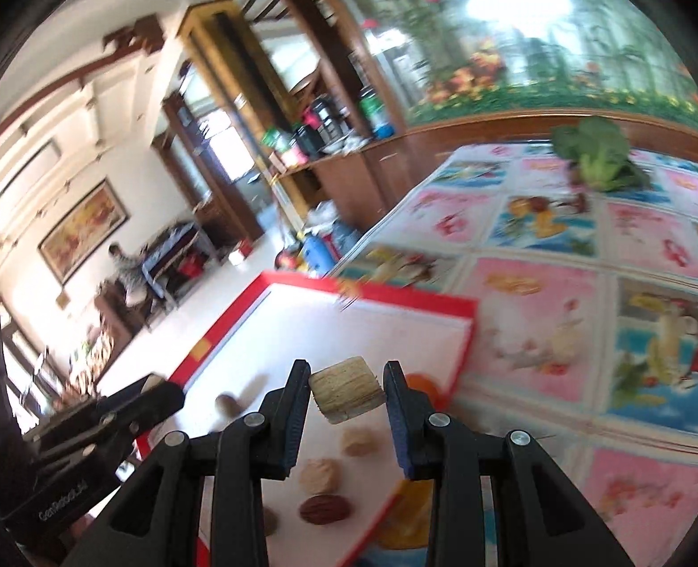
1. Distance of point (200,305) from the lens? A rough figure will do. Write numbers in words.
Two hundred sixty-nine centimetres
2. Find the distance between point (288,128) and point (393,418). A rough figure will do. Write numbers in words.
Two hundred twenty-two centimetres
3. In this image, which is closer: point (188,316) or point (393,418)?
Point (393,418)
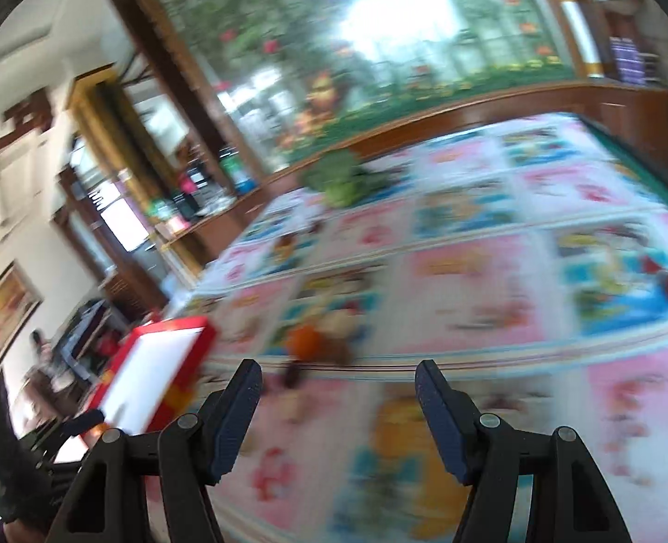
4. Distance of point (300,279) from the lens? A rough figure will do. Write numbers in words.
Thirty-seven centimetres
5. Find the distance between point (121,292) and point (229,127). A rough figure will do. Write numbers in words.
Three hundred thirty-seven centimetres
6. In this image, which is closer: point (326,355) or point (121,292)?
Point (326,355)
